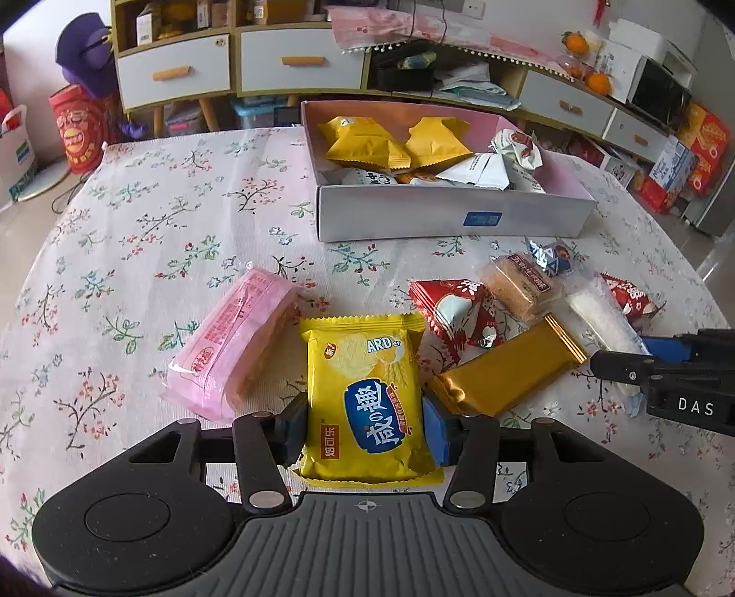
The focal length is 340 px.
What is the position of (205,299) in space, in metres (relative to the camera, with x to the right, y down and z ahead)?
(-0.103, -0.011, 0.199)

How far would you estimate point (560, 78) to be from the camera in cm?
85.3

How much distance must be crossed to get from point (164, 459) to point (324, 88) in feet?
3.50

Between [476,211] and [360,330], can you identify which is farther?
[476,211]

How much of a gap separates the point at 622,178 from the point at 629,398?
1.60 metres

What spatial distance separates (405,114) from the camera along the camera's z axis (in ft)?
1.13

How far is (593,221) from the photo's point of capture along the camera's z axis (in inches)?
12.73

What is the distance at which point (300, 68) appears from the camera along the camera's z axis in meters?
0.79

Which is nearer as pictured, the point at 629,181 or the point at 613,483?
the point at 613,483

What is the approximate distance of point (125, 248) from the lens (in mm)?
218

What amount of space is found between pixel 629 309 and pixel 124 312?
354 millimetres

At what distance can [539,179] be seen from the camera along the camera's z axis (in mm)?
321

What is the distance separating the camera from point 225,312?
16.3 centimetres

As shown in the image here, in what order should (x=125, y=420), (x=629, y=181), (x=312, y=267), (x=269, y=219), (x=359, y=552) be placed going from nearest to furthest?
1. (x=359, y=552)
2. (x=125, y=420)
3. (x=312, y=267)
4. (x=269, y=219)
5. (x=629, y=181)

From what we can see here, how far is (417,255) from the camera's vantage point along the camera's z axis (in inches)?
9.58

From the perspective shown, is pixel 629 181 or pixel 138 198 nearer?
pixel 138 198

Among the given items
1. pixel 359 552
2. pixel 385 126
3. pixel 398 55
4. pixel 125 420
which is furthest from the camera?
pixel 398 55

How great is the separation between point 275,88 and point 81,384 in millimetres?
986

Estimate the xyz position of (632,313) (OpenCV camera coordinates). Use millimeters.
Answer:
(195, -3, 200)

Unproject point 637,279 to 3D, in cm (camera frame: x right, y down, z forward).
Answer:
(27.4, -3.9, 27.1)

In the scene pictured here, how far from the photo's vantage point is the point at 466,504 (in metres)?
0.06

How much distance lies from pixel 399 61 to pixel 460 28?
0.850 ft

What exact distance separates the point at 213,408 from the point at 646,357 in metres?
0.23
